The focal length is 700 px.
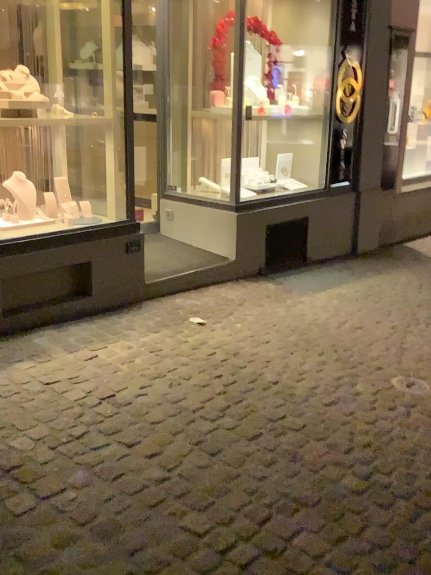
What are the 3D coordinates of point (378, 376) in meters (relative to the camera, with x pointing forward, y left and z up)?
(3.68, -0.86, -0.47)

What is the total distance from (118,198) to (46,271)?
2.18 feet

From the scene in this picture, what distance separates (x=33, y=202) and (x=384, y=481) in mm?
2749

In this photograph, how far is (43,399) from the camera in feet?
10.2

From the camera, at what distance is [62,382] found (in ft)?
10.8

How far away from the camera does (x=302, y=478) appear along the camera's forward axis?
8.64 ft

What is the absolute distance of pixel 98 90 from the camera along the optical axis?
14.3 feet

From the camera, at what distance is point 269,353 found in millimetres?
3869

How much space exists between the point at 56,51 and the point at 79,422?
2.60 meters

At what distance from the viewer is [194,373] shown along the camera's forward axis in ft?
11.6

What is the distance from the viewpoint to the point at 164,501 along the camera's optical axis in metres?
2.42

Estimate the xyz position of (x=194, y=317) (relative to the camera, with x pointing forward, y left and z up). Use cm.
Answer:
(433, 13, -18)

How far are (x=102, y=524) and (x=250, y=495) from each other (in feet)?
1.76

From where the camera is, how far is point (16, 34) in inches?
169

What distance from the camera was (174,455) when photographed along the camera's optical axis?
2.72 meters

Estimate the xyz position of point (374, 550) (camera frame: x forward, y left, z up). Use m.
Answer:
(2.24, -0.51, -0.85)

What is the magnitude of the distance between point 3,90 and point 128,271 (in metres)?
1.31
